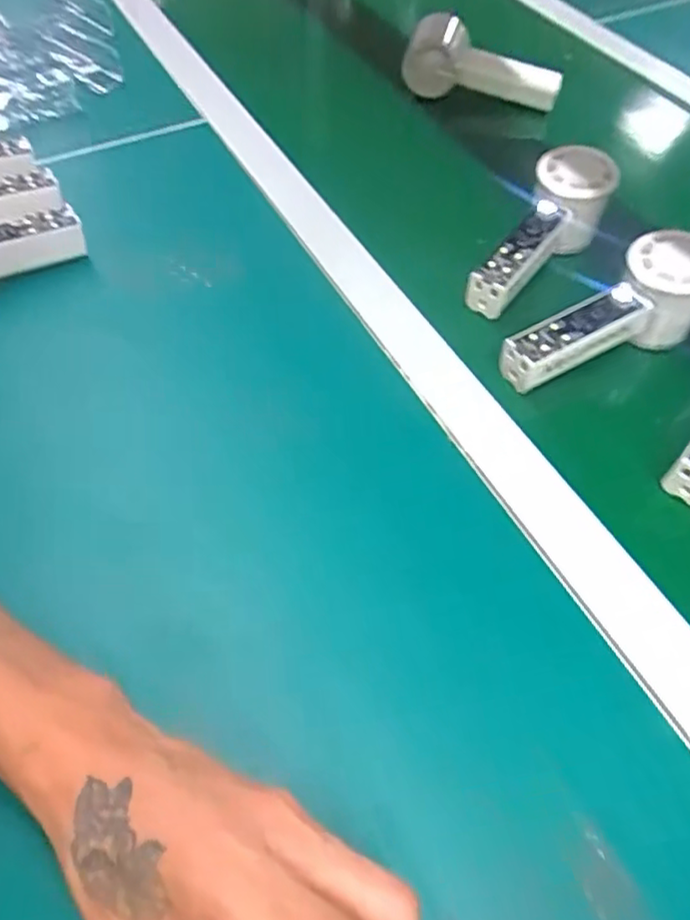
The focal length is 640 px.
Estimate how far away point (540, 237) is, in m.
0.440
